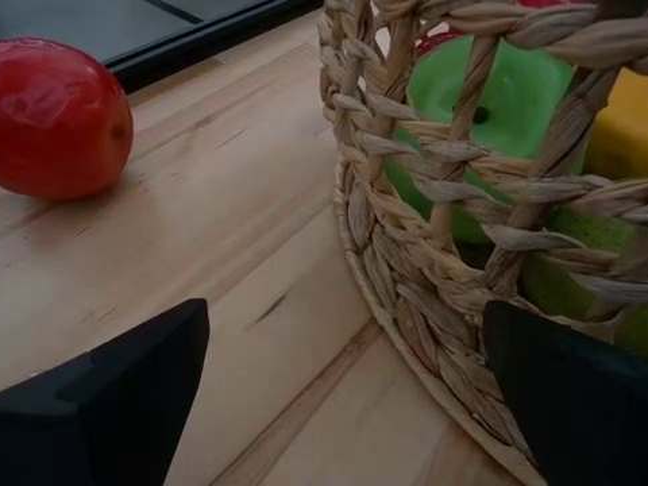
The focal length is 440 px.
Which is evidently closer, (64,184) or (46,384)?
(46,384)

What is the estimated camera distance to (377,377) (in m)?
0.179

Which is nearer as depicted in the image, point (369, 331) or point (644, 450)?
point (644, 450)

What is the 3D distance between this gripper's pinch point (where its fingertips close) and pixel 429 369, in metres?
0.085

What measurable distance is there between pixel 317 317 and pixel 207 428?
0.211ft

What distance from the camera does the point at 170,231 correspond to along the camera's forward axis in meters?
0.223

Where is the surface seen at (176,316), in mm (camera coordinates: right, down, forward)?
(-32, 16, 92)

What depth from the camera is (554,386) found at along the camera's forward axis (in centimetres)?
8.2

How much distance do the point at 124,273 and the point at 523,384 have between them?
17.8 centimetres

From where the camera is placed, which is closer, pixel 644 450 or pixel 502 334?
pixel 644 450

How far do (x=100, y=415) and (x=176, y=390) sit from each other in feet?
0.085

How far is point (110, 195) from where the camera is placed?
0.238m

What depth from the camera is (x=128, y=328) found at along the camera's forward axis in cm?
18.6

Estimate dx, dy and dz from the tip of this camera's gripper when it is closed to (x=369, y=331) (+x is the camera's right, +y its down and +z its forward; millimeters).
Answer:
(12, 19, 83)

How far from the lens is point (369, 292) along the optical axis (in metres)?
0.203

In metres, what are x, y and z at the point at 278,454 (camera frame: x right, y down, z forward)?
(-0.016, 0.077, 0.157)

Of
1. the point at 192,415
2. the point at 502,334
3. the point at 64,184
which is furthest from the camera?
the point at 64,184

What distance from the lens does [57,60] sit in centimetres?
19.9

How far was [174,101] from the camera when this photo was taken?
0.983ft

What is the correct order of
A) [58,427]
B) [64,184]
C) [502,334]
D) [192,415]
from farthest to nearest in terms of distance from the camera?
[64,184]
[192,415]
[502,334]
[58,427]

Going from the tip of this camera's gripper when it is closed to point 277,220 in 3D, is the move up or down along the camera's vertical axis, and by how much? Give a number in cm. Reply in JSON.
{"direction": "up", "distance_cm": 3.2}

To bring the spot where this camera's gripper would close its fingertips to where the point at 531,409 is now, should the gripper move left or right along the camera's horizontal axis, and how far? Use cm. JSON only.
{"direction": "right", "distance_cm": 3.4}

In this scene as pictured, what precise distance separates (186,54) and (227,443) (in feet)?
0.949

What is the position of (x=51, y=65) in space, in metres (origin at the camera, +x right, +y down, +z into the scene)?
(-0.125, -0.081, 0.197)

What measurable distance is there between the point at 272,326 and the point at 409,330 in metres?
0.060

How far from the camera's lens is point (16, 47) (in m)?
0.196

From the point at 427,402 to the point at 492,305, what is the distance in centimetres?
8.2
